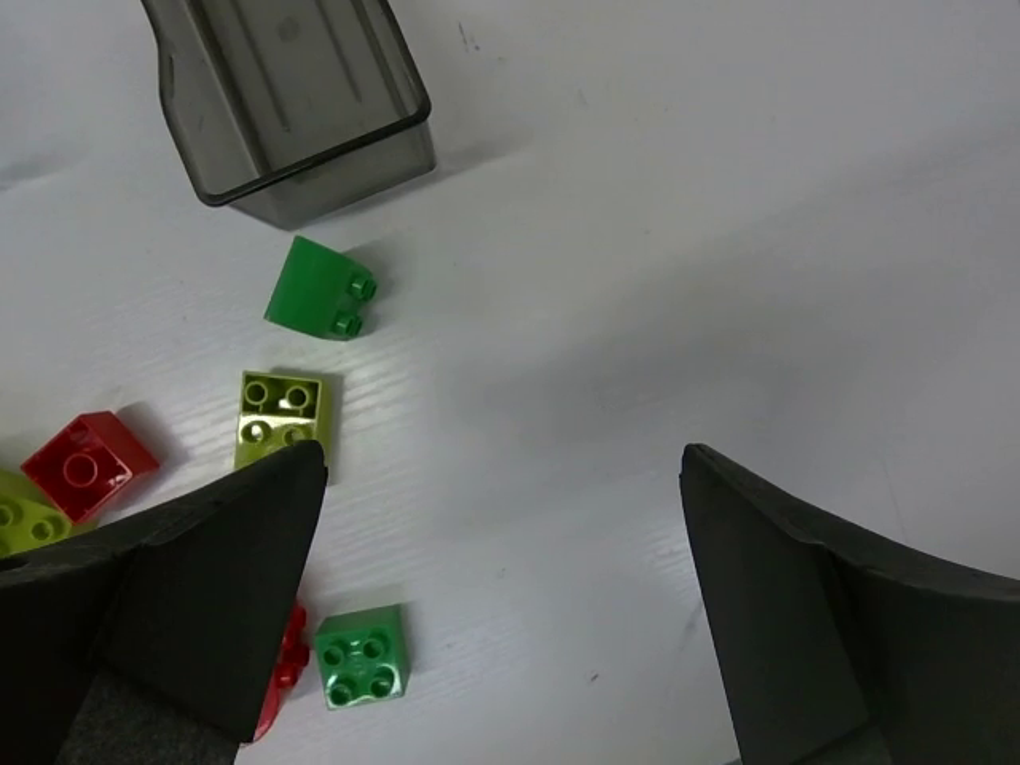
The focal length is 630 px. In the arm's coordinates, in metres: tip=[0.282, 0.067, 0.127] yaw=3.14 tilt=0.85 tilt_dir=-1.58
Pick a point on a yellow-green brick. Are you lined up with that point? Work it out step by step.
Yellow-green brick: at (284, 411)
Going straight down, the gripper lands at: (510, 416)
Error right in the picture ≈ -0.088 m
Error up in the picture ≈ 0.004 m
Picture right, in the arm's axes = (cos(yaw), sin(yaw)) = (cos(3.14), sin(3.14)) = (-1.000, 0.002)
Picture up, in the arm's axes = (-sin(yaw), cos(yaw)) = (-0.002, -1.000)
Move = error right × picture right + error up × picture up = -0.088 × (-1.000, 0.002) + 0.004 × (-0.002, -1.000) = (0.088, -0.004) m
Goal = tip + move = (0.282, 0.067) + (0.088, -0.004) = (0.370, 0.063) m
Length of the move = √(0.088² + (-0.004)²) = 0.088 m
Lined up (within 0.02 m)? 0.088 ≥ 0.02, so no
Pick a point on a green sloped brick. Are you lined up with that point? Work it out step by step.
Green sloped brick: at (319, 292)
Going straight down, the gripper lands at: (510, 416)
Error right in the picture ≈ -0.067 m
Error up in the picture ≈ 0.048 m
Picture right, in the arm's axes = (cos(yaw), sin(yaw)) = (cos(3.14), sin(3.14)) = (-1.000, 0.002)
Picture up, in the arm's axes = (-sin(yaw), cos(yaw)) = (-0.002, -1.000)
Move = error right × picture right + error up × picture up = -0.067 × (-1.000, 0.002) + 0.048 × (-0.002, -1.000) = (0.067, -0.048) m
Goal = tip + move = (0.282, 0.067) + (0.067, -0.048) = (0.349, 0.019) m
Length of the move = √(0.067² + (-0.048)²) = 0.082 m
Lined up (within 0.02 m)? 0.082 ≥ 0.02, so no
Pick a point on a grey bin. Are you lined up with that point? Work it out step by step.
Grey bin: at (295, 94)
Going straight down, the gripper lands at: (510, 416)
Error right in the picture ≈ -0.089 m
Error up in the picture ≈ 0.134 m
Picture right, in the arm's axes = (cos(yaw), sin(yaw)) = (cos(3.14), sin(3.14)) = (-1.000, 0.002)
Picture up, in the arm's axes = (-sin(yaw), cos(yaw)) = (-0.002, -1.000)
Move = error right × picture right + error up × picture up = -0.089 × (-1.000, 0.002) + 0.134 × (-0.002, -1.000) = (0.089, -0.134) m
Goal = tip + move = (0.282, 0.067) + (0.089, -0.134) = (0.371, -0.067) m
Length of the move = √(0.089² + (-0.134)²) = 0.161 m
Lined up (within 0.02 m)? 0.161 ≥ 0.02, so no
